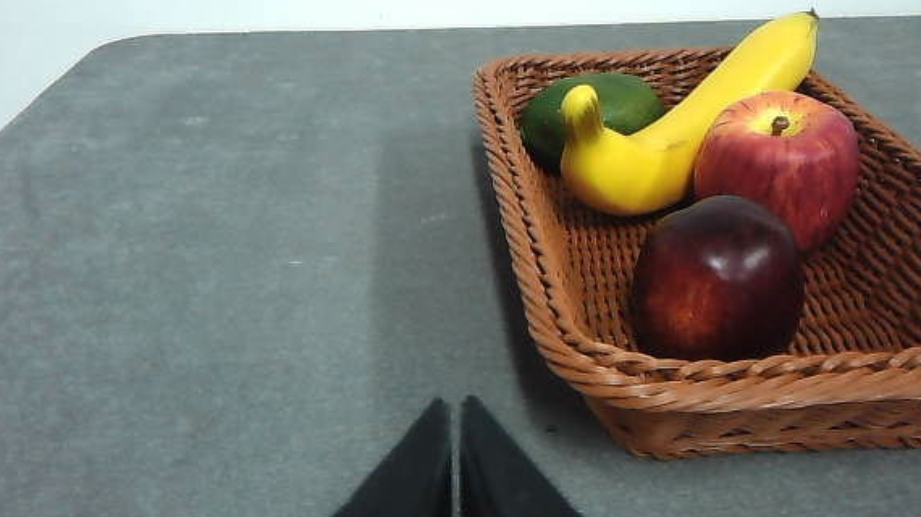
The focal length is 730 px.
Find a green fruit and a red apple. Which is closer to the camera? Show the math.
Green fruit: pixel (626, 102), depth ≈ 39.4 cm
Red apple: pixel (779, 160), depth ≈ 31.2 cm
Depths: 31.2 < 39.4
Closer to the camera: red apple
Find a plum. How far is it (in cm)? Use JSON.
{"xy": [718, 278], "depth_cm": 26.4}
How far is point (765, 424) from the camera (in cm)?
24.4
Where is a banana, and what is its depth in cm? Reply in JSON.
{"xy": [687, 130], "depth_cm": 36.5}
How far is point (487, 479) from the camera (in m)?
0.092
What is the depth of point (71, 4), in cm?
66.5
